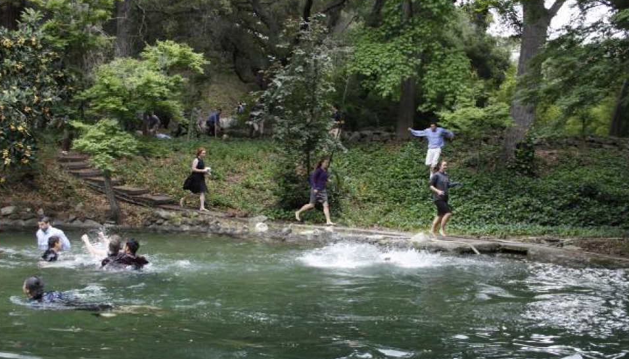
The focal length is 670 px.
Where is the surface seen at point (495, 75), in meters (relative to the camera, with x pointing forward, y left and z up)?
(30.39, -8.30, 4.75)

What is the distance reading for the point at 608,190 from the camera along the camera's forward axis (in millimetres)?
18699

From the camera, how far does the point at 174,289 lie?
11.1m

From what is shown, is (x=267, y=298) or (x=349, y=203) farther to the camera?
(x=349, y=203)

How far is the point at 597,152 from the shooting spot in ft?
76.9

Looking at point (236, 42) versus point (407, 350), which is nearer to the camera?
point (407, 350)

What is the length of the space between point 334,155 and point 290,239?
26.2ft

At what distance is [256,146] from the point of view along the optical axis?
25757 millimetres

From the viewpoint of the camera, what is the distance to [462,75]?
77.2 feet

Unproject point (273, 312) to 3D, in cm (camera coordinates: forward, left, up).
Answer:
(970, 60, -194)

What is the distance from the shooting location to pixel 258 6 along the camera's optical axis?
27.2m

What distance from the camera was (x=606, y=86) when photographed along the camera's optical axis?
1387cm

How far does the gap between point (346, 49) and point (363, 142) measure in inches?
363

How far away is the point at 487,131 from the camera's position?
25231 millimetres

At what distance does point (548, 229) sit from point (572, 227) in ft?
3.03

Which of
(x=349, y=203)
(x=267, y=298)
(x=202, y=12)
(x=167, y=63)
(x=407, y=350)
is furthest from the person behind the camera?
(x=202, y=12)

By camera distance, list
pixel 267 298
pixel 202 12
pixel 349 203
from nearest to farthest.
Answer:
pixel 267 298 < pixel 349 203 < pixel 202 12

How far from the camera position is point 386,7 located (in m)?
24.5

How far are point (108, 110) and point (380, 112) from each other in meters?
15.3

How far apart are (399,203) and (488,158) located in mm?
4228

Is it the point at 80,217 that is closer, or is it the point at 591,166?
the point at 80,217

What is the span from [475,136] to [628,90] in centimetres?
962

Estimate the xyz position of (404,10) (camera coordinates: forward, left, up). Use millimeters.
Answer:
(24670, -3344, 6298)
